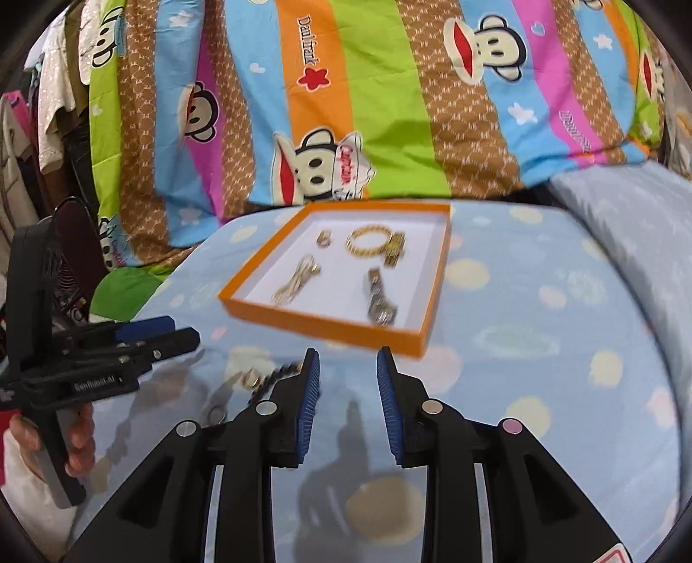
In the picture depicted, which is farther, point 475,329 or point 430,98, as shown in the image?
point 430,98

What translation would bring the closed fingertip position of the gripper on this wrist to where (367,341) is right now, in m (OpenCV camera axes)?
(0.014, 0.001, 0.070)

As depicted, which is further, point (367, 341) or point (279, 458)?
point (367, 341)

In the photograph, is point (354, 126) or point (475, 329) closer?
point (475, 329)

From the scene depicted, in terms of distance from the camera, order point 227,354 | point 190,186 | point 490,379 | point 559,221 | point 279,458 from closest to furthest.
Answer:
point 279,458 → point 490,379 → point 227,354 → point 559,221 → point 190,186

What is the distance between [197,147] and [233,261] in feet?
1.47

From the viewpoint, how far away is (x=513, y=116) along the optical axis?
1.195 feet

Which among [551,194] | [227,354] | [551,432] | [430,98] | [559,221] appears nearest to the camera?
[551,432]

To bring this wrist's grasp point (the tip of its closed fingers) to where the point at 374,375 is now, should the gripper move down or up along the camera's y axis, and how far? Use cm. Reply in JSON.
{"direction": "down", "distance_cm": 2.5}

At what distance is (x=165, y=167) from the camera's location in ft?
1.56

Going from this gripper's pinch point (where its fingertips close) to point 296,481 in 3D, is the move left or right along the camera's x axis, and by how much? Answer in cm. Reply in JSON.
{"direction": "left", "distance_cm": 3.4}

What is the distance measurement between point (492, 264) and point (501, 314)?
0.228ft

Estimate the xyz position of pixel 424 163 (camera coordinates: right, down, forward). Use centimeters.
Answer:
(14.3, -23.9, 44.7)

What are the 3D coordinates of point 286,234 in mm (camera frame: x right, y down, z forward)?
(-82, -77, 348)

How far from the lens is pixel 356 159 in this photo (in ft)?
1.58

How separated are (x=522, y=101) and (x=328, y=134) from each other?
1.370 ft

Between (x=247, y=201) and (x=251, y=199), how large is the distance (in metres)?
0.01

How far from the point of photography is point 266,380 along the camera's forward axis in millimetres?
202

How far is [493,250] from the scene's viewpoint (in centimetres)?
26.4

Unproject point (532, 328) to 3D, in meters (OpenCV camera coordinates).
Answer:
(0.152, 0.030, 0.181)

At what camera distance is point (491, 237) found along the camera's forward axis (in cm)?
28.1

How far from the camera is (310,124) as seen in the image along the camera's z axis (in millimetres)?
462

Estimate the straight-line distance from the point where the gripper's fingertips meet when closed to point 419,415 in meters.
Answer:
0.06

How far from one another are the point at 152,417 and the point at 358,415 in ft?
0.68

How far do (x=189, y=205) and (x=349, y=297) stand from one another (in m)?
0.57

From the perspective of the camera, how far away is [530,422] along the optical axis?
0.426 ft

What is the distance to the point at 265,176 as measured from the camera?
52.7 cm
